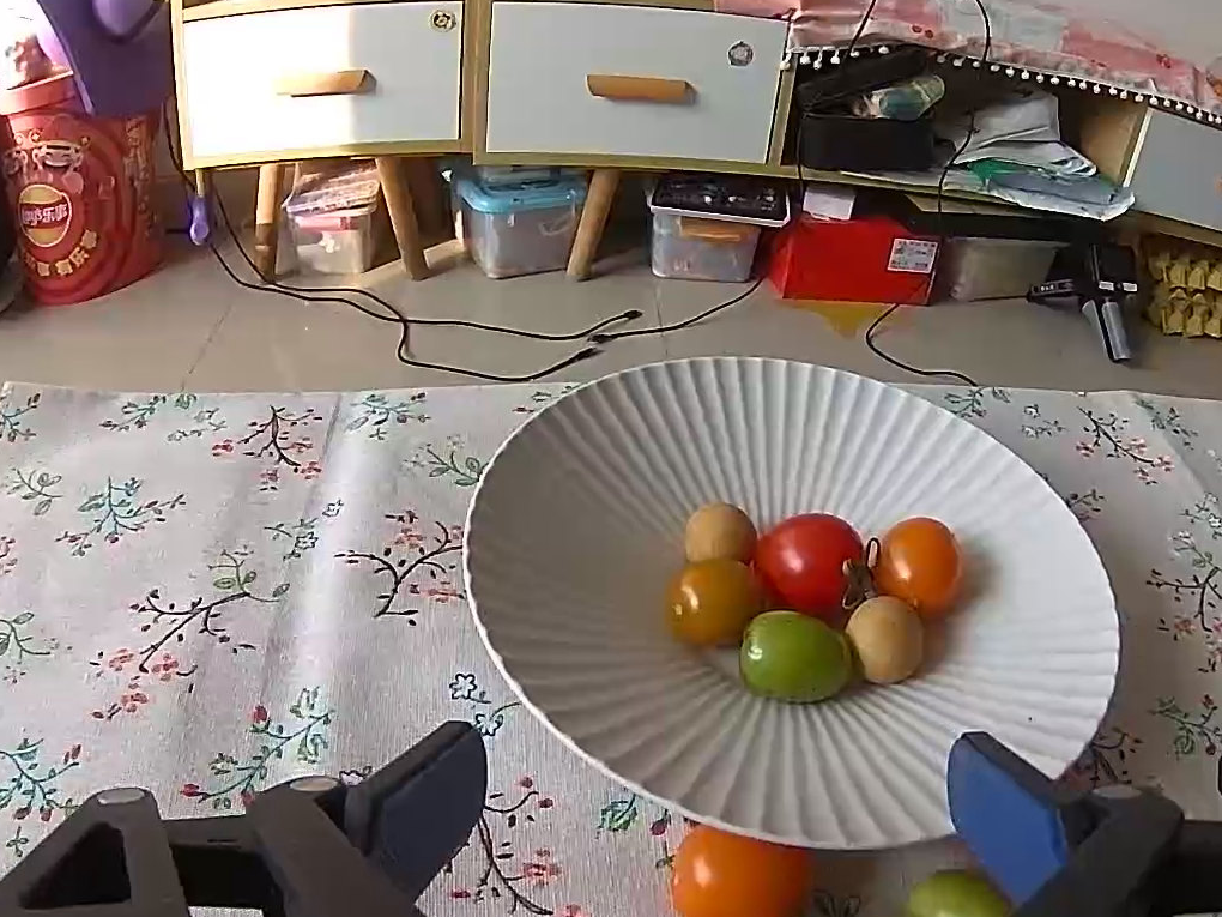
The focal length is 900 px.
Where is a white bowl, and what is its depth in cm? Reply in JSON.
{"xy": [575, 555], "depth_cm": 28.3}
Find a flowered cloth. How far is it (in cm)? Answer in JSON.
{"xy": [182, 580], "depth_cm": 27.7}
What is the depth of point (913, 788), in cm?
22.7
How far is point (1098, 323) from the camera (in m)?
1.246
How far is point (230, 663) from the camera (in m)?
0.256
